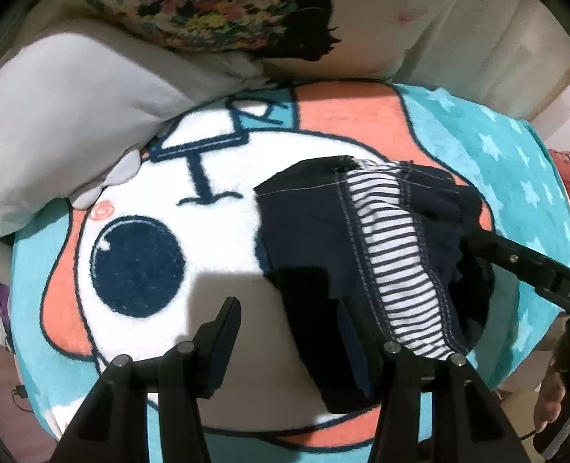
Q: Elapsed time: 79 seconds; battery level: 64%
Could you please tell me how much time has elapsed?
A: 79 seconds
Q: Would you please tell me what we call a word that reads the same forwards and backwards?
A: A word that reads the same in both directions is called a palindrome.
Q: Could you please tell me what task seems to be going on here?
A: It looks like a piece of dark clothing is being folded or handled.
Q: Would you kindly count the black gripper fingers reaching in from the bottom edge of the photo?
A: There are two black gripper fingers reaching in from the bottom edge.
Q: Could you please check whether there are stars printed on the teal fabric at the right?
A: Yes, there are pale stars printed on the teal fabric.
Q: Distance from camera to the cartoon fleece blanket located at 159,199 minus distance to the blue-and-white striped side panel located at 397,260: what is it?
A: 5.6 cm
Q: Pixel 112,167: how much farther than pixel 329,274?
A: 4.5 cm
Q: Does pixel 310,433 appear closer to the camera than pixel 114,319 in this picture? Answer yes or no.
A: Yes
